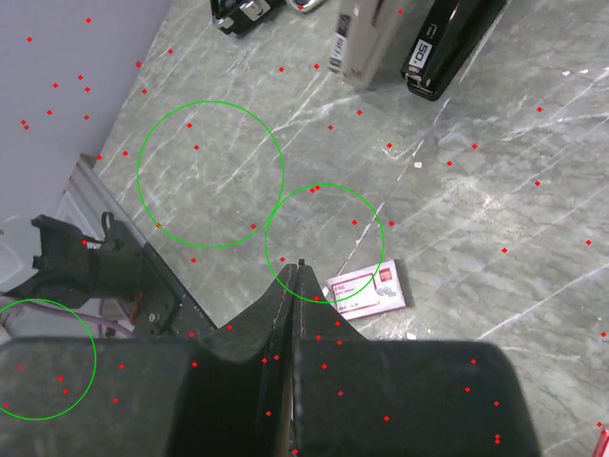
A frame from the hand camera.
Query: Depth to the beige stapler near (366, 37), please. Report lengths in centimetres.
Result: 30.8
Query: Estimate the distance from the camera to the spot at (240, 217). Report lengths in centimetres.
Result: 42.5
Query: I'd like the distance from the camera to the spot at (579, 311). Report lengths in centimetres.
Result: 24.1
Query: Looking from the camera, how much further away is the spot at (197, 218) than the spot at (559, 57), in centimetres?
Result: 19.3
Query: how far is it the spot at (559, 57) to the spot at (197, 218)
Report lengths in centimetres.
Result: 39.5
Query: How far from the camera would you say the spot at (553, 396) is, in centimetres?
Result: 24.1
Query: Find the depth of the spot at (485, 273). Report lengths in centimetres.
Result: 27.5
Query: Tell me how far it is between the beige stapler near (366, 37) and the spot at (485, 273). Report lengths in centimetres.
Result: 21.1
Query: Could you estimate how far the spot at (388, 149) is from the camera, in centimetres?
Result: 33.7
